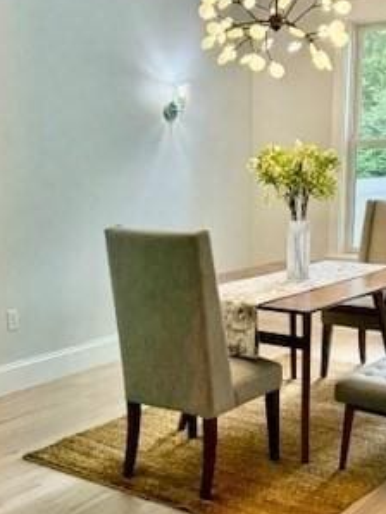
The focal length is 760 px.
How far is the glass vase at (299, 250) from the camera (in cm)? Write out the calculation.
Edges: (298, 219), (298, 282)
Real size ≈ 31.6 cm
Size in pixels = 282 - 219 = 63 px
Distance from the camera = focal length · real size / size in pixels = 760 · 31.6 / 63 = 381.2 cm
